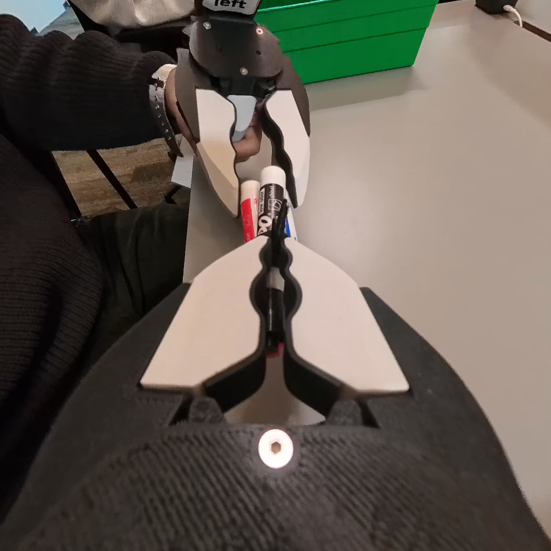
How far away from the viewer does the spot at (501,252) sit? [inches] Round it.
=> 9 inches
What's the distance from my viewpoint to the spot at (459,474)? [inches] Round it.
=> 2 inches
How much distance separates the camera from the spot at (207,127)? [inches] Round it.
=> 7 inches
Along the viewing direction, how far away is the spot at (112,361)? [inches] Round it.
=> 3 inches
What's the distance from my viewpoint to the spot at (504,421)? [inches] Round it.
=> 7 inches
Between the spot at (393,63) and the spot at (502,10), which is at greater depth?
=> The spot at (502,10)
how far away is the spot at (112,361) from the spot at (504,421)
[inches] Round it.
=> 9 inches
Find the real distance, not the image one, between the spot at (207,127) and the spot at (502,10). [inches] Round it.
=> 29 inches
